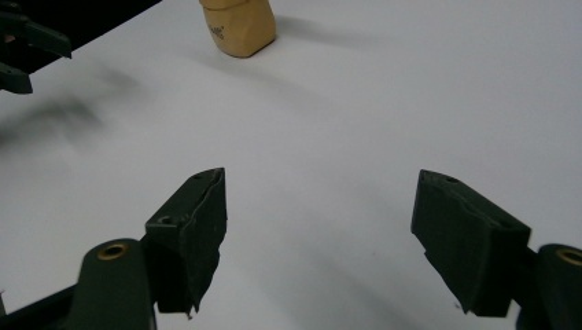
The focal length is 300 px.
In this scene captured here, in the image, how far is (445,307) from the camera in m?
0.14

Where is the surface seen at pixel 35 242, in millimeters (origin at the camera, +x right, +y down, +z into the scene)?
(-211, 64, 245)

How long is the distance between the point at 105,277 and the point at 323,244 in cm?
13.8

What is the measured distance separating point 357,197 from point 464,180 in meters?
0.07

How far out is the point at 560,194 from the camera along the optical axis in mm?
165

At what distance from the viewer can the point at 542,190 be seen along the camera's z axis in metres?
0.17

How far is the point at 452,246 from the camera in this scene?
0.08 m

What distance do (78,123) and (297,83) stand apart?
269 millimetres

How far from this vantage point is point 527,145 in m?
0.19

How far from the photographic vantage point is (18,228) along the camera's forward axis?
26.2cm

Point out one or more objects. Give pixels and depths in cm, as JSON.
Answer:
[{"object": "cup", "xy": [238, 25], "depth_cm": 32.4}]

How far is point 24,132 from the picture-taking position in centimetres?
37.3

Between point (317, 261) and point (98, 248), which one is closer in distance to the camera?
point (98, 248)

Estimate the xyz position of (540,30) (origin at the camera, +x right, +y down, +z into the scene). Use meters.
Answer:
(0.213, -0.114, 0.253)

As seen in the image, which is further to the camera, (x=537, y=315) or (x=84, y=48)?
(x=84, y=48)

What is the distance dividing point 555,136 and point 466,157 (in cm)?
5.5

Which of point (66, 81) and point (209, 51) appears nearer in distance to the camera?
point (209, 51)

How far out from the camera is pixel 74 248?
23.0 centimetres
